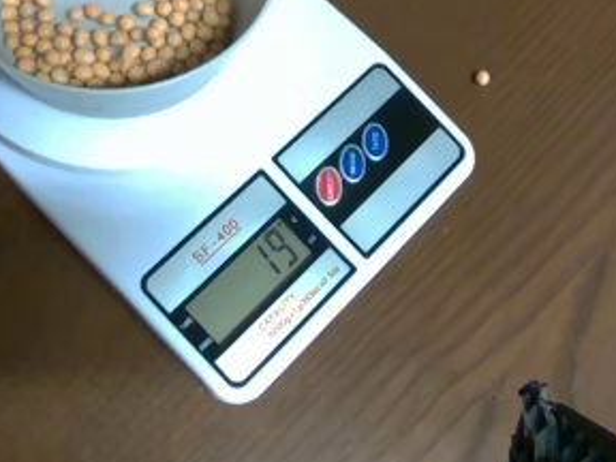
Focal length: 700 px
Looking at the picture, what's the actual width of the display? About 2.0 centimeters.
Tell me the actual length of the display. About 5.0 centimeters.
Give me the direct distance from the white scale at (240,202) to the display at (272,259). About 2.6 centimeters.
